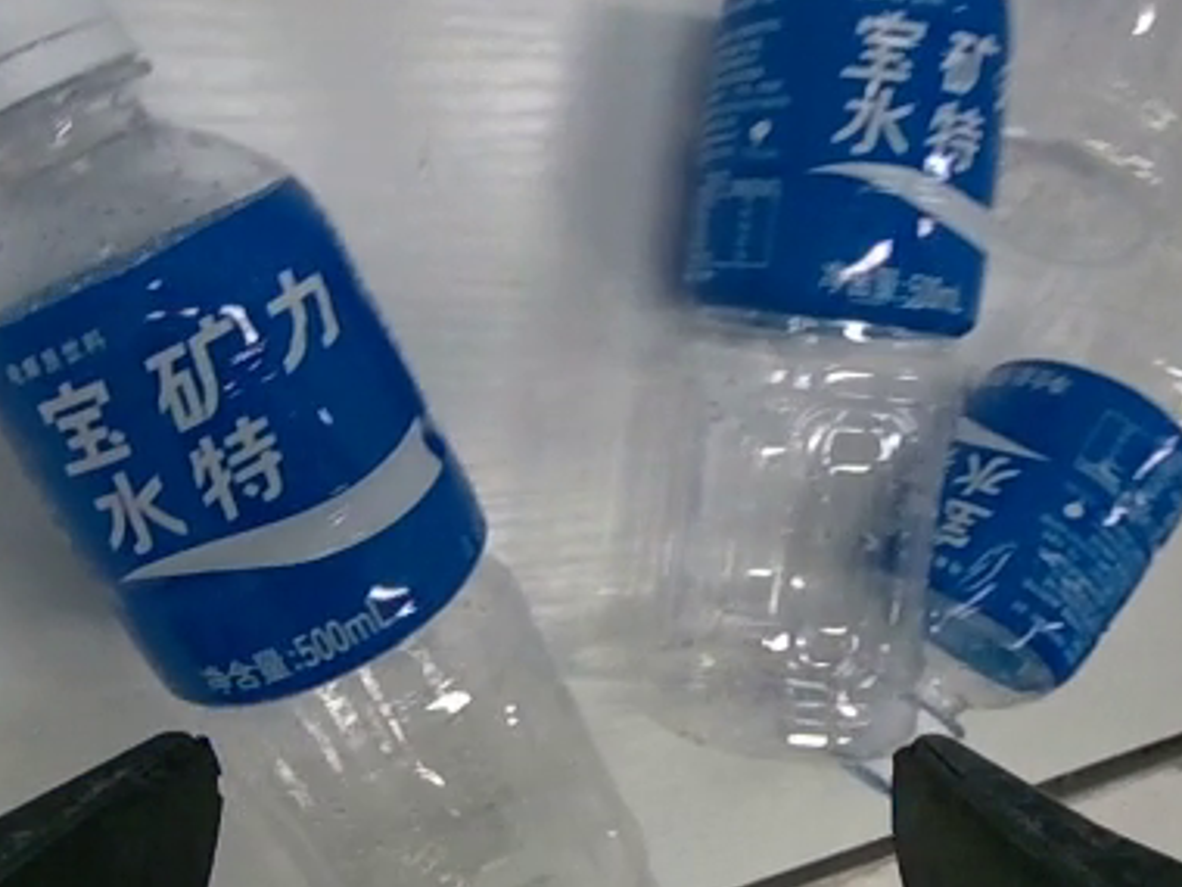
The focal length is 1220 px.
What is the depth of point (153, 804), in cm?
12.5
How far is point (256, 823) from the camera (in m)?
0.26
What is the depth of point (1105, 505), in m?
0.29
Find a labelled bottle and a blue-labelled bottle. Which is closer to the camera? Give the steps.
Labelled bottle: pixel (1087, 440), depth ≈ 29.2 cm
Blue-labelled bottle: pixel (191, 368), depth ≈ 16.8 cm
Depths: 16.8 < 29.2
Closer: blue-labelled bottle
